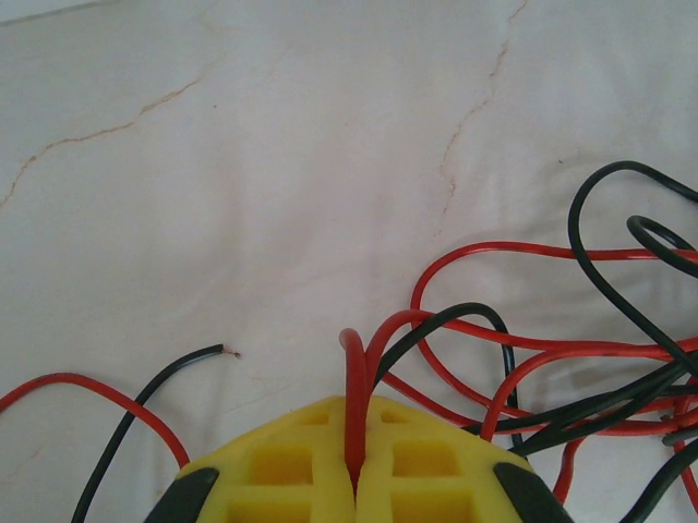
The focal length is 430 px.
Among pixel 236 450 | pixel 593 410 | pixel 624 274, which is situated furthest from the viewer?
pixel 624 274

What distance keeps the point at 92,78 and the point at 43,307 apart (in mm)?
90

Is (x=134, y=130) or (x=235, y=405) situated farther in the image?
(x=134, y=130)

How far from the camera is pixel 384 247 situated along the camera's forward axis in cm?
15.5

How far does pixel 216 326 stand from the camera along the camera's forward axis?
0.148 metres

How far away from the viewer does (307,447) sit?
0.072 metres

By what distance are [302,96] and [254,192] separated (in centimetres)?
4.3

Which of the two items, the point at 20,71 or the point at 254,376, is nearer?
the point at 254,376

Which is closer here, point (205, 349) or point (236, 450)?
point (236, 450)

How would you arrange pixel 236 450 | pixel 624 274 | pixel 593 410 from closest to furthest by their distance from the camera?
pixel 236 450 < pixel 593 410 < pixel 624 274

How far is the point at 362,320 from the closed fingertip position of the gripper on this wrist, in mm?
57

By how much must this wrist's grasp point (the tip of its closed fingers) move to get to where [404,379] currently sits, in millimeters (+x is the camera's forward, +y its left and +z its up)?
(51, -17, -5)

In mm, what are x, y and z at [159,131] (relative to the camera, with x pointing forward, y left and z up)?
(163, 73, 50)

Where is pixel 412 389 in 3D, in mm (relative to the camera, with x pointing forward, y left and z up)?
(143, -21, -43)

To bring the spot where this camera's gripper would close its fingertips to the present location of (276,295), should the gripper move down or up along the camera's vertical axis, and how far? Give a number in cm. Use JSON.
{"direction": "up", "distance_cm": 2.3}

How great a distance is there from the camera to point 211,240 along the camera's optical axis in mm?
154

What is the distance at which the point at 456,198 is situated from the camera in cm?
15.9

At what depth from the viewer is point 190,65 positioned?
0.169 metres

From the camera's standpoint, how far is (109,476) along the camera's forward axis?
137mm

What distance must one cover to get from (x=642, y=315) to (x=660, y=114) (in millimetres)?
86

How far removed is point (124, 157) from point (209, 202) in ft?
0.124

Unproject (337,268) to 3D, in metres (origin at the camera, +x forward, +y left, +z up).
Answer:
(0.153, 0.004, -0.003)

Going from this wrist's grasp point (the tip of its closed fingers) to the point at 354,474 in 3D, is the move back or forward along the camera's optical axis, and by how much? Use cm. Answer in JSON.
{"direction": "back", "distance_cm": 2.7}

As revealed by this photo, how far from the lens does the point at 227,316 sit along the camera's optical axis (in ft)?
0.487

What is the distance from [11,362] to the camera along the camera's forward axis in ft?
0.472

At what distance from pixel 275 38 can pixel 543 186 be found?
0.121m

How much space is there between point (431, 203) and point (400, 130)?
0.103 feet
